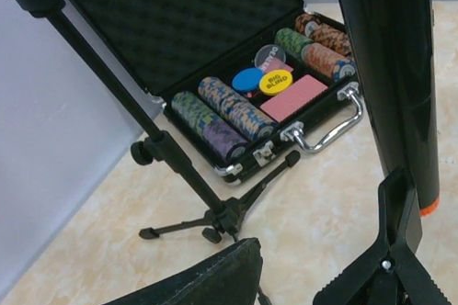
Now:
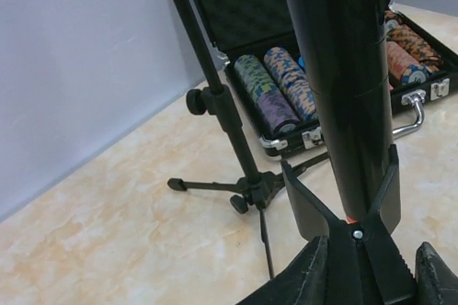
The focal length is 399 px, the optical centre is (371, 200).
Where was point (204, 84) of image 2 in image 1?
[144, 134]
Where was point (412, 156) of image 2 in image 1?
[361, 146]
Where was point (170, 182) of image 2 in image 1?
[141, 233]
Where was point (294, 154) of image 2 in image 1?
[252, 175]
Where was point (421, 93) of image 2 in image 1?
[354, 85]
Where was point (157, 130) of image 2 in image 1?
[115, 188]
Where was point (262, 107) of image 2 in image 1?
[209, 138]
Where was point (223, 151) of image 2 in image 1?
[182, 190]
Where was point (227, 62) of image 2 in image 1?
[164, 104]
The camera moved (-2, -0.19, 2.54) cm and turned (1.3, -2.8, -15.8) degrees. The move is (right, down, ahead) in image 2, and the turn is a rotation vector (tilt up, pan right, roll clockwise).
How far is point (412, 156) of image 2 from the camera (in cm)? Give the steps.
Same point in image 1: (361, 146)
Lens distortion: small
Without the rotation = (361, 146) rotated by (-1.3, 2.8, 15.8) degrees = (394, 157)
Shift in x = 394 - 412 = -18 px
Pixels from centre = 394 - 371 = 23 px
Depth = (focal length · move right - pixels from centre · move ahead) / shift = (399 · (-2) - 23 · 2.54) / (-18) = (-798 - 58.42) / (-18) = -856.42 / (-18) = 47.6 cm
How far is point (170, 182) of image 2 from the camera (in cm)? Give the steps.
Same point in image 1: (141, 233)
Lens distortion: small
Without the rotation = (141, 233) rotated by (-1.3, 2.8, 15.8) degrees = (165, 181)
Shift in x = 165 - 170 = -5 px, too small to triangulate
Depth ≈ 46.2 cm
